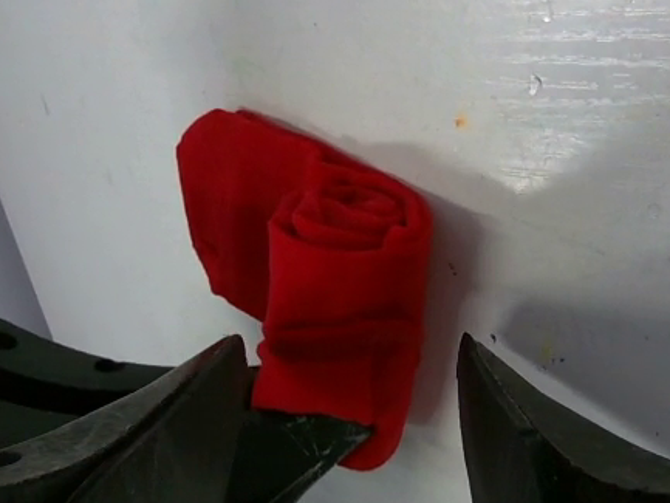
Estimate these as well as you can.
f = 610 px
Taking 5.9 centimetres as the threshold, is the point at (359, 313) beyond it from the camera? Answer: Yes
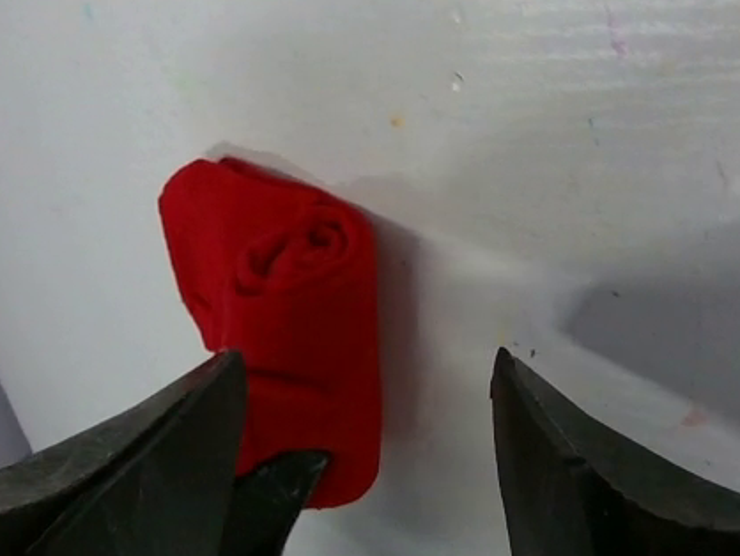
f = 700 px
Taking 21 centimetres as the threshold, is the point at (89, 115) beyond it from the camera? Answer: Yes
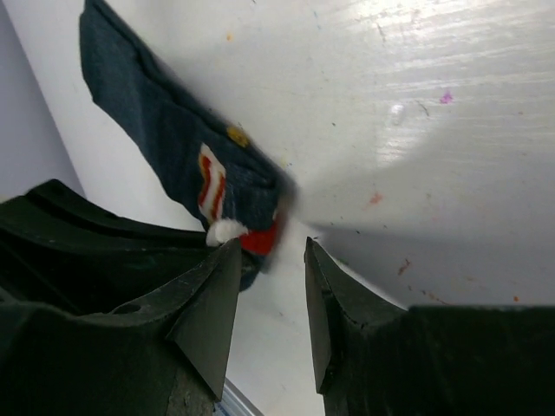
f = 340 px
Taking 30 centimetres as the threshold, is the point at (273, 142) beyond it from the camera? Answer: No
